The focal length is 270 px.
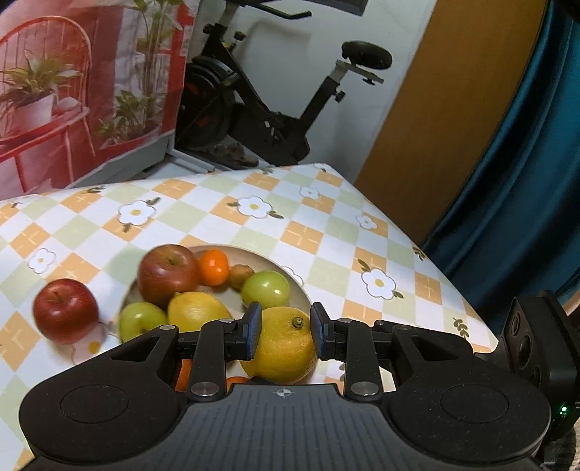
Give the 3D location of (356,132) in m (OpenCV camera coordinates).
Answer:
(0.371, -0.579, 1.270)

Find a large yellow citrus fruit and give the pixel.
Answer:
(286, 351)

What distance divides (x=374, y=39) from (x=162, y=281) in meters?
1.35

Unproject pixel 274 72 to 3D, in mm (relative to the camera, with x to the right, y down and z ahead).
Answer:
(-52, -900, 1201)

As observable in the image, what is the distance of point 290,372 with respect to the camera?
13.8 centimetres

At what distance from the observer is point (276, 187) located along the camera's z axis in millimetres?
471

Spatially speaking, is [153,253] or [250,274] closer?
[153,253]

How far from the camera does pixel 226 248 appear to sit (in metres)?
0.30

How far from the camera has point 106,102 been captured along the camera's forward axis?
69.2cm

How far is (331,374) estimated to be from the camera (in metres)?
0.25

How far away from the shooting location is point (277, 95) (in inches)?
49.83

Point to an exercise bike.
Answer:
[253, 108]

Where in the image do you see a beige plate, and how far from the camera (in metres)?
[263, 262], 0.306 metres

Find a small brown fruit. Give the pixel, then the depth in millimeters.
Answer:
[241, 275], 279 millimeters

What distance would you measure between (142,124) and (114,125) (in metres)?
0.15

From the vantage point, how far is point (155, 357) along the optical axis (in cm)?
7.2

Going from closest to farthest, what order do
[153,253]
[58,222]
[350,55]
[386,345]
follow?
[386,345]
[153,253]
[58,222]
[350,55]

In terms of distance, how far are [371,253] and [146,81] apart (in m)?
1.01

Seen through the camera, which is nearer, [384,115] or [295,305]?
[295,305]

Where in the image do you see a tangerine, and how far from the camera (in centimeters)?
(214, 267), 27.1 centimeters

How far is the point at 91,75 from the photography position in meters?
0.56

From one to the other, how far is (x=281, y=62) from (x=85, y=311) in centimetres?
140.0

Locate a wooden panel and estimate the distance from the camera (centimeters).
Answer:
(446, 108), 59.0 centimeters
